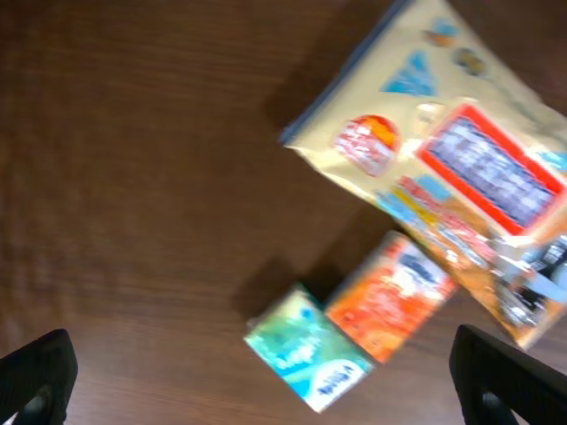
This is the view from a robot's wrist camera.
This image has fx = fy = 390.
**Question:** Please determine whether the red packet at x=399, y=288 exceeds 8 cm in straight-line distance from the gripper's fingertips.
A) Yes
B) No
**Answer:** A) Yes

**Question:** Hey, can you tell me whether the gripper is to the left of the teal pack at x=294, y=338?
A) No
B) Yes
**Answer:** B) Yes

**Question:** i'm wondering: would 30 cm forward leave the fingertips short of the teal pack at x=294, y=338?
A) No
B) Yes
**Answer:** A) No

